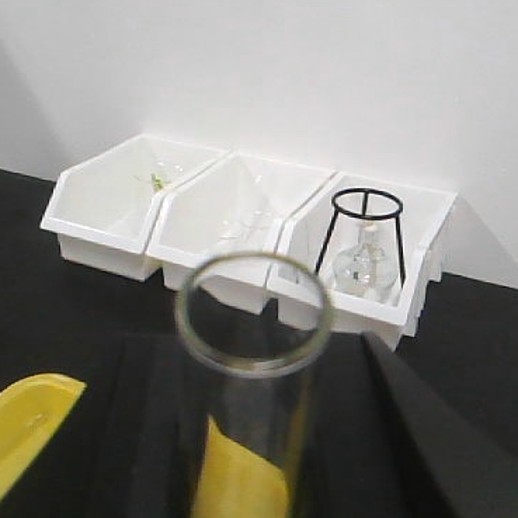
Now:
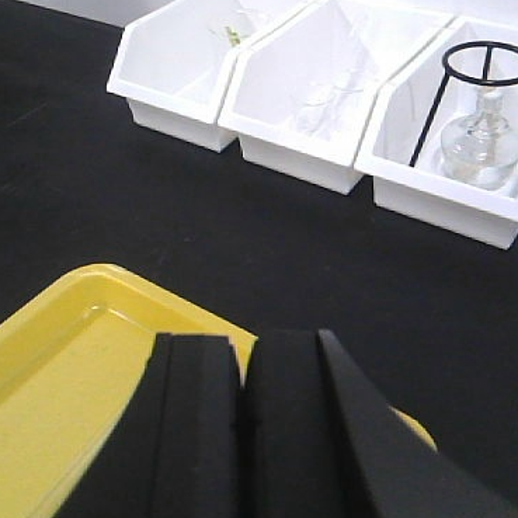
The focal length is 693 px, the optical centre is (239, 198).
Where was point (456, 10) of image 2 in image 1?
[337, 167]
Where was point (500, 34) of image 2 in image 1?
[372, 184]
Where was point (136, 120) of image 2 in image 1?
[64, 255]
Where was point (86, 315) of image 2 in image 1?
[31, 421]
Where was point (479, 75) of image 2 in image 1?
[360, 212]
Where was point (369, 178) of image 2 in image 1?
[275, 302]
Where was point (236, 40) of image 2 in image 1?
[158, 185]
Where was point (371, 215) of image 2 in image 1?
[279, 330]
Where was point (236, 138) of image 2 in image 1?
[160, 267]
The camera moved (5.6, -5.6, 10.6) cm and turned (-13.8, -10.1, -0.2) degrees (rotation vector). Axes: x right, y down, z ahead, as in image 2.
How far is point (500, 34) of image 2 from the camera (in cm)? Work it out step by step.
Same point in image 1: (372, 184)
Lens distortion: small
With the camera's turn undone = (372, 184) rotated by (13.8, 10.1, 0.2) degrees = (513, 8)
Parallax in y = 8 - 34 = -26 px
Pixels from centre = 8 - 198 = -190 px
Depth = (focal length * move down - pixels from centre * move ahead) / parallax = (693 * (-5.6) - (-190) * 10.6) / (-26) = (-3880.8 - (-2014)) / (-26) = -1866.8 / (-26) = 71.8 cm
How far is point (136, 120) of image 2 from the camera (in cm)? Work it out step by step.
Same point in image 1: (64, 255)
Lens distortion: small
With the camera's turn undone = (64, 255) rotated by (13.8, 10.1, 0.2) degrees = (189, 87)
Parallax in x = 189 - 136 = 53 px
Pixels from centre = 189 - 239 = -50 px
Depth = (focal length * move right - pixels from centre * move ahead) / parallax = (693 * 5.6 - (-50) * 10.6) / 53 = (3880.8 - (-530)) / 53 = 4410.8 / 53 = 83.2 cm
